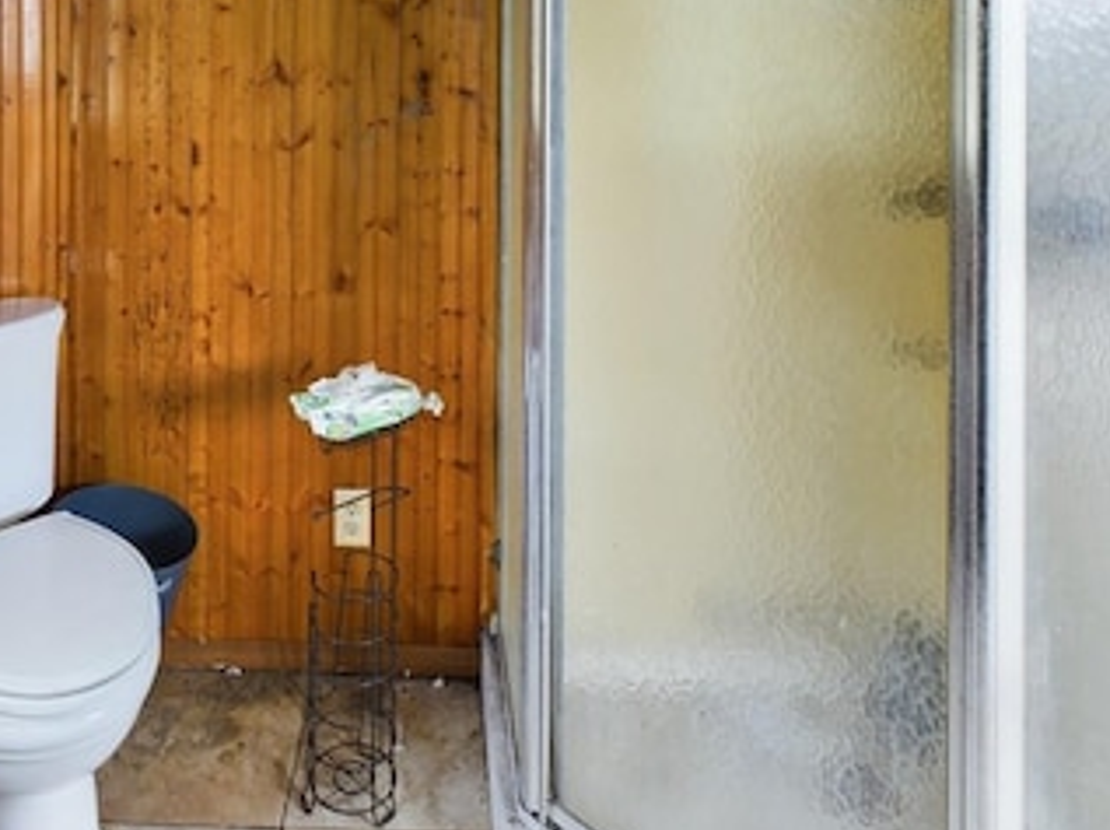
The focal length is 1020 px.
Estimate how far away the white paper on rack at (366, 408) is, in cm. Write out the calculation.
Edge pixels: (305, 427), (439, 391)
Actual span ~ 24.5 cm
Span in the image = sqrt((439 - 305)**2 + (427 - 391)**2) = 139 px
Distance from the camera = focal length * actual span / span in the image = 1020 * 24.5 / 139 = 179.8 cm
